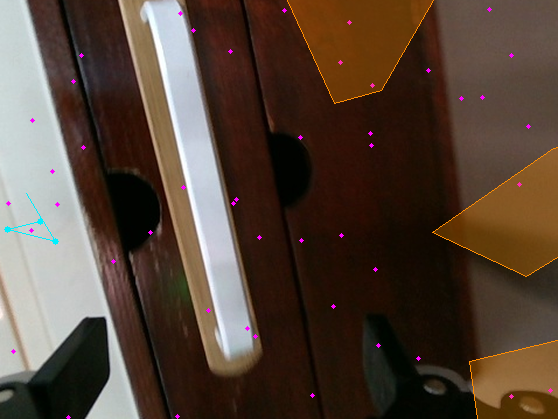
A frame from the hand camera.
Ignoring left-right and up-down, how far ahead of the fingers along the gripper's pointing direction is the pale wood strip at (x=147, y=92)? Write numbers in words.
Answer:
Five centimetres.
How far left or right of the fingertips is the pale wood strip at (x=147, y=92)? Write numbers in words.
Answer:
Left: four centimetres.
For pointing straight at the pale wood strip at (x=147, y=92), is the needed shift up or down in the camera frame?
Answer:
Up.
